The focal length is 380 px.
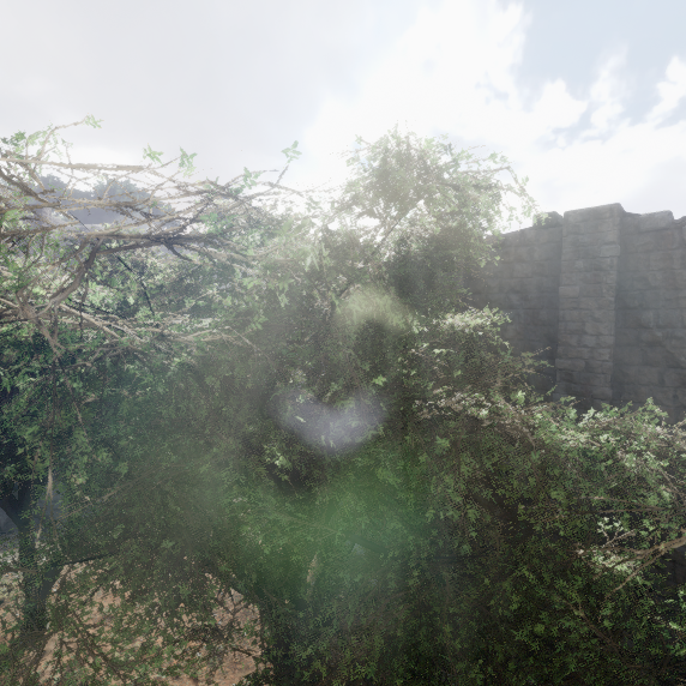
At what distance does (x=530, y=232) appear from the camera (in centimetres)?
1148

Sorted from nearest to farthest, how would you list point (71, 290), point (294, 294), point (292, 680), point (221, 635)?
point (71, 290), point (294, 294), point (292, 680), point (221, 635)

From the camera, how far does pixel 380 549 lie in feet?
16.7

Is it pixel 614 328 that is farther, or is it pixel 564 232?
pixel 564 232

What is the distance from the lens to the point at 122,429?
330cm

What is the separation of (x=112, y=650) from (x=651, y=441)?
6.12 metres

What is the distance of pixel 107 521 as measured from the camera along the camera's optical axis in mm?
4805

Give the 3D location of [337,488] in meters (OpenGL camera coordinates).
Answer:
(-0.06, -1.65, -4.28)

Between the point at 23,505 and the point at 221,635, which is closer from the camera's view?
the point at 221,635

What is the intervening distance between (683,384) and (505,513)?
611 cm

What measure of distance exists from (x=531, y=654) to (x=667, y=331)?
8867 mm

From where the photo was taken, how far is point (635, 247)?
379 inches

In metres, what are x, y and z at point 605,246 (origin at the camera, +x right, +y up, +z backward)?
(6.74, 2.47, -9.76)

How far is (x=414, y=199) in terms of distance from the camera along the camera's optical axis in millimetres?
3897

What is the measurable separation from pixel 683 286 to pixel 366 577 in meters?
9.83

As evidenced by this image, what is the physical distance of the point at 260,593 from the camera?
577cm

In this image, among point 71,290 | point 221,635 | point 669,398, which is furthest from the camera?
point 669,398

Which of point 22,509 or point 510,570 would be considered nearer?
point 510,570

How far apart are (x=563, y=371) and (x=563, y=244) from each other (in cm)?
350

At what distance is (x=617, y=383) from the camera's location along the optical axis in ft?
32.3

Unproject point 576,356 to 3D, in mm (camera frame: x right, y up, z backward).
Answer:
(6313, -385, -10180)

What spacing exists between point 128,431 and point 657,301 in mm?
11445

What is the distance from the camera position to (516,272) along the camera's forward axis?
11765 mm
